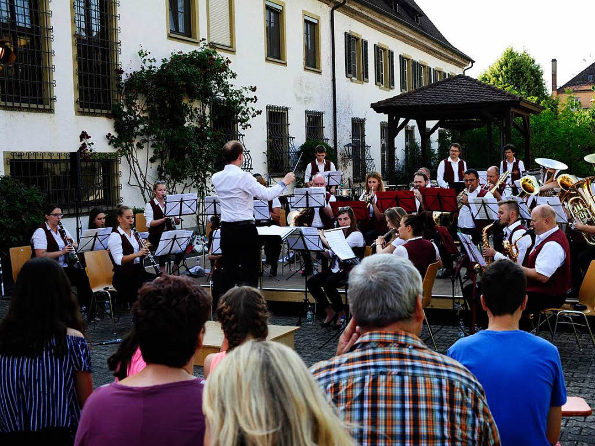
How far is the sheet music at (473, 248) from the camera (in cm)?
716.0
